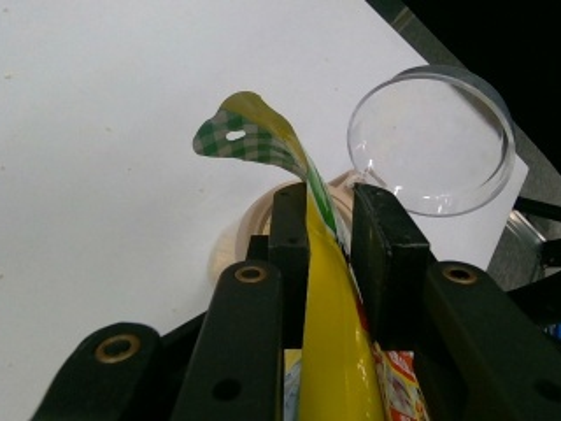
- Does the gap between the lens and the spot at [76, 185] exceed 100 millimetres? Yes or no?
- yes
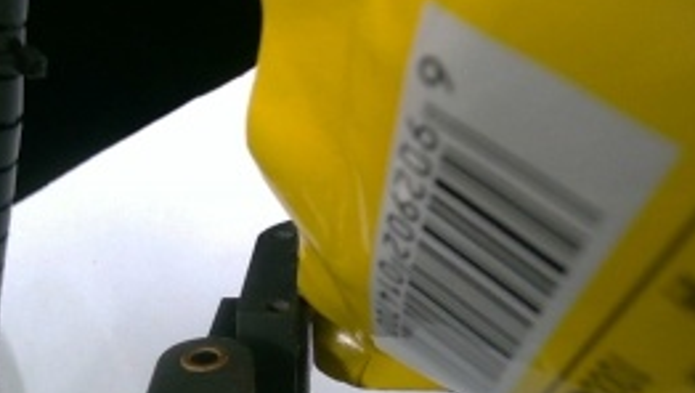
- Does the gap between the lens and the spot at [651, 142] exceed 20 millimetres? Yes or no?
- yes
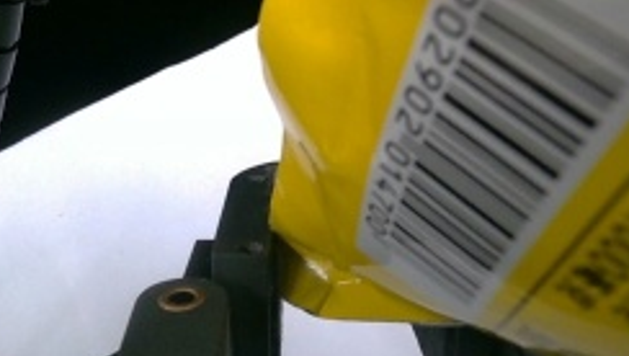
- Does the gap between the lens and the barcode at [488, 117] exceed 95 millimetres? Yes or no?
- no
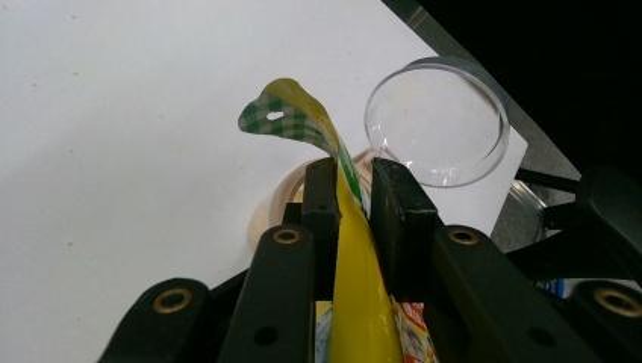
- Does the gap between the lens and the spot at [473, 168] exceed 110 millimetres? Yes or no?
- yes
